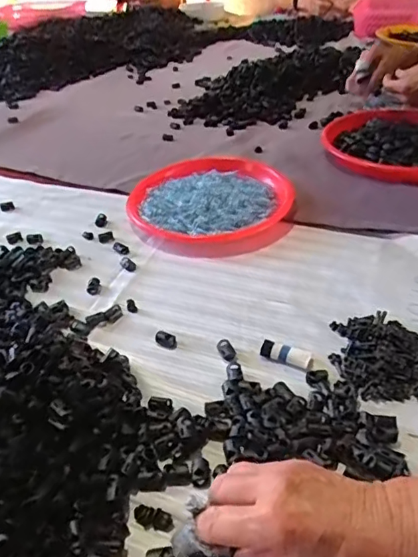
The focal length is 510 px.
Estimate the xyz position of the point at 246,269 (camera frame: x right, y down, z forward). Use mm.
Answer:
(45, -11, 604)

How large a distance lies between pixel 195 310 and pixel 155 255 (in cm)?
11.6

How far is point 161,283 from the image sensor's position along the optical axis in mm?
594

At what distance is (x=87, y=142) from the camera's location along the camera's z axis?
93.5 cm

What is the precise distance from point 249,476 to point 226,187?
1.503 feet

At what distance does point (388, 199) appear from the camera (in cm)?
65.7

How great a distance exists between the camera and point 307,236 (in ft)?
2.114

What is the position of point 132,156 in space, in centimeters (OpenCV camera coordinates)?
(-13.5, -21.6, 89.4)

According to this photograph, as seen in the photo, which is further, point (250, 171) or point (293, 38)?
point (293, 38)

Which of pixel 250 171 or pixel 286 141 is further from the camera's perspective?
pixel 286 141

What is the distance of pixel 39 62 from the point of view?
1129 mm

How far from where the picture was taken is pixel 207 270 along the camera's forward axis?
1.999ft

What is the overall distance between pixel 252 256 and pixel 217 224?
0.218ft

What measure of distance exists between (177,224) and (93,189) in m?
0.201

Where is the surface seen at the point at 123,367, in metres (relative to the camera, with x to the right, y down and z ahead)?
(-0.080, 0.083, 0.473)

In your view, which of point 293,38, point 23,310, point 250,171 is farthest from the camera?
point 293,38

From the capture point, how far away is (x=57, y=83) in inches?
44.79

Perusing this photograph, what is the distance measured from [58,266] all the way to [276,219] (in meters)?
0.281

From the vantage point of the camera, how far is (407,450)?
396 millimetres

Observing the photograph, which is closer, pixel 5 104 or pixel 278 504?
pixel 278 504

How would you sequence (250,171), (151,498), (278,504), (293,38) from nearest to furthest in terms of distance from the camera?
1. (278,504)
2. (151,498)
3. (250,171)
4. (293,38)

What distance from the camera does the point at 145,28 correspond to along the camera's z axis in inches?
53.12

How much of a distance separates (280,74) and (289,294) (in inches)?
24.00
